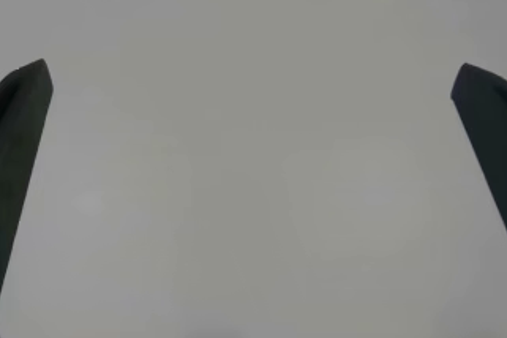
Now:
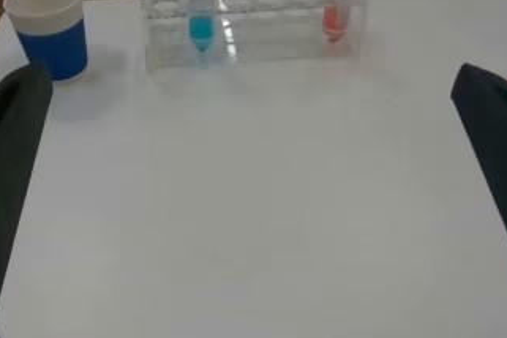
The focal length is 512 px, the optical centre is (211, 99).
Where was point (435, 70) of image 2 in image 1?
out of view
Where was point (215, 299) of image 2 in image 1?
[231, 141]
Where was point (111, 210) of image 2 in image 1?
[115, 53]
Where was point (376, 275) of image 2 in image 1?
[422, 130]
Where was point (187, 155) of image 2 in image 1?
[205, 8]
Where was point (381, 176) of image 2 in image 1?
[429, 39]
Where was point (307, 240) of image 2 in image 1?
[341, 93]
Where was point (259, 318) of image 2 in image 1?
[282, 162]
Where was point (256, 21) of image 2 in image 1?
out of view
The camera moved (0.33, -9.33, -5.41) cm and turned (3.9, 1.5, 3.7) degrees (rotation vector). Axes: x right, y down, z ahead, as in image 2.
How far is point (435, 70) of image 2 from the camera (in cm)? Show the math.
Match in image 1: out of view, so can't triangulate
Depth by eye ≈ 54.3 cm
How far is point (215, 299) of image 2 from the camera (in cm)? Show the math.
Match in image 1: (231, 141)
Lens distortion: small
Without the rotation = (231, 141) rotated by (-3.9, -1.5, -3.7) degrees = (222, 175)
Disparity in y = 175 - 299 = -124 px
Pixels from centre = 175 - 99 = 76 px
Depth = (focal length · move down - pixels from centre · move ahead) / disparity = (512 · (-9.33) - 76 · (-5.41)) / (-124) = (-4776.96 - (-411.16)) / (-124) = -4365.8 / (-124) = 35.2 cm
